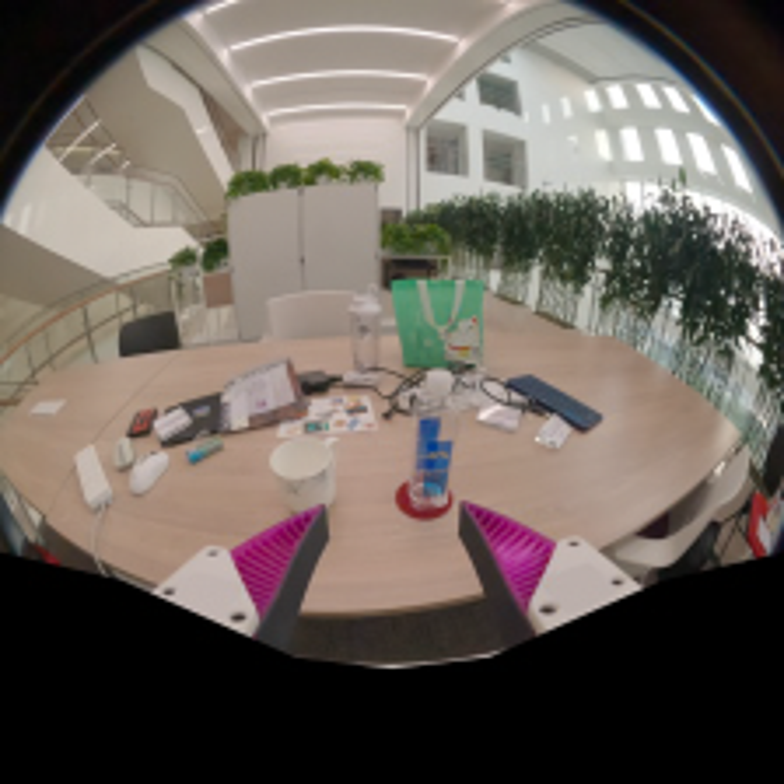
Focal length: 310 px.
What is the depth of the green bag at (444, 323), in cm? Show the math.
Real span ≈ 23.8 cm
Opposite edges: (397, 323), (481, 323)
Span in pixels = 481 − 397 = 84 px
Depth = focal length × real span / span in pixels = 310 × 23.8 / 84 = 87.8 cm
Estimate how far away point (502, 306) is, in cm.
347.7
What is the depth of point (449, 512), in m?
0.43
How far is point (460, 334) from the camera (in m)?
0.83
